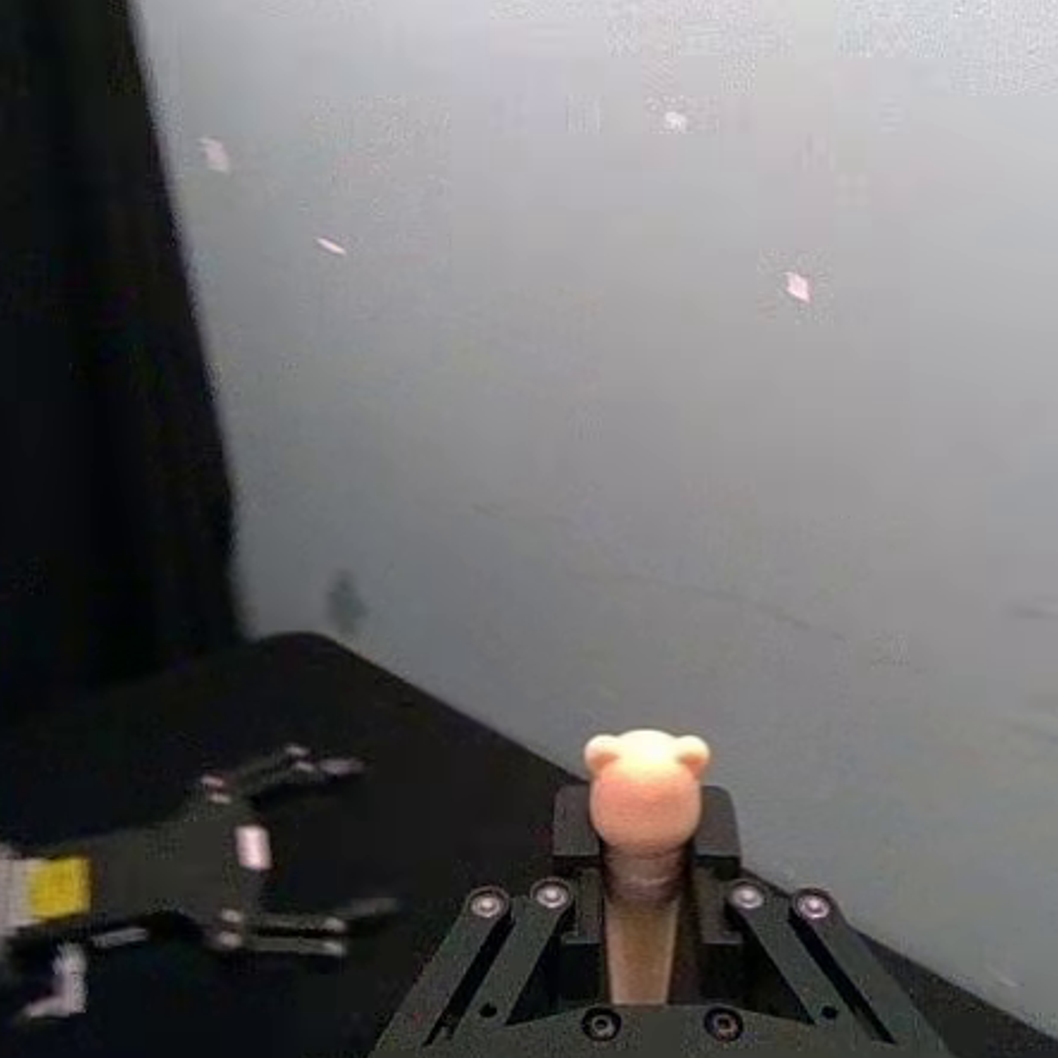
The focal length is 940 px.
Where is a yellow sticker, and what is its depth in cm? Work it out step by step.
Location: (56, 884)
Endpoints: (27, 889), (89, 889)
Span in the image = 89 - 27 = 62 px
True span ≈ 2.4 cm
Depth = focal length · true span / span in the image = 940 · 2.4 / 62 = 36.4 cm
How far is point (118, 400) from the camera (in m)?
0.927
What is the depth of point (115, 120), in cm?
86.4
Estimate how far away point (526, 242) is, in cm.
59.7
